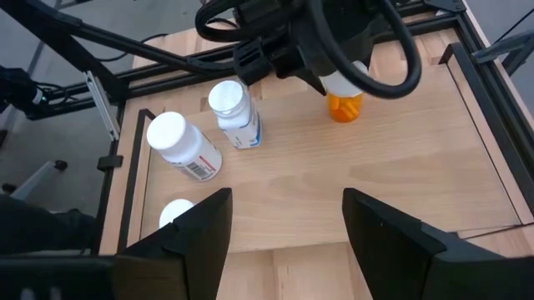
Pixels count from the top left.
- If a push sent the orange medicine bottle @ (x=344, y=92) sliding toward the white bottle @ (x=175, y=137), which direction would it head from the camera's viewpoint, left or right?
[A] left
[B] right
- A
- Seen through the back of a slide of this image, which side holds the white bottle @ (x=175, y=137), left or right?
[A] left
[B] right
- B
